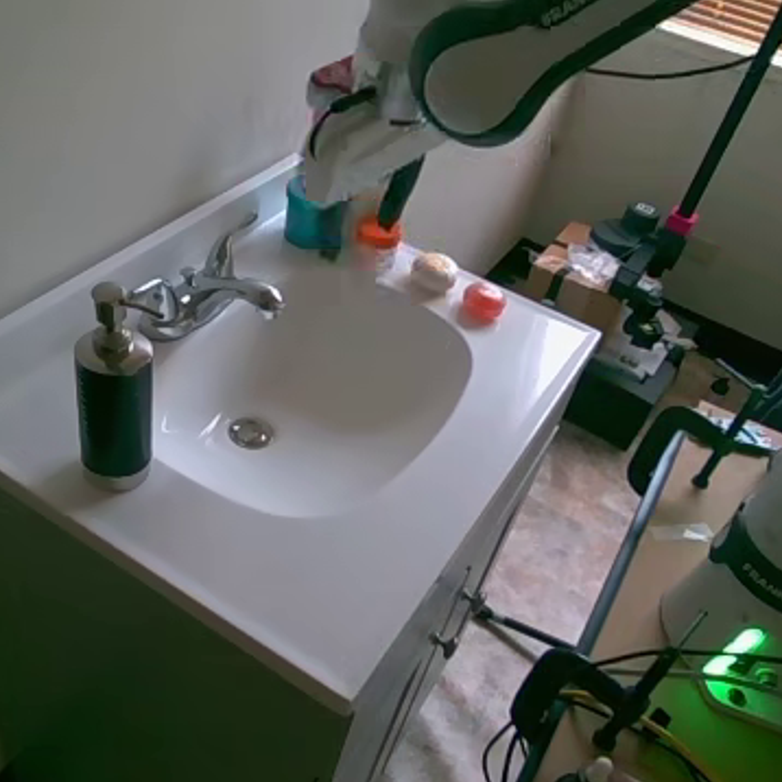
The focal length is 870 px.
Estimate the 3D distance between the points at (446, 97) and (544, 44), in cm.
7.2
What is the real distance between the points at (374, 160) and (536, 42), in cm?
22.3
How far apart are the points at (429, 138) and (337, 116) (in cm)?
14.5
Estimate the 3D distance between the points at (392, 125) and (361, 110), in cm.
4.0
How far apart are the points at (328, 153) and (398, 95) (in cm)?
7.4
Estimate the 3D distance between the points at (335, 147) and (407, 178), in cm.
15.8
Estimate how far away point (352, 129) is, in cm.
72.1
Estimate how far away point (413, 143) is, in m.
0.798
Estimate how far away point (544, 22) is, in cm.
55.0
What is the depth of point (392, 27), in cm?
68.1
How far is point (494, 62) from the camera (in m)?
0.572
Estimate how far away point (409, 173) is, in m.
0.851
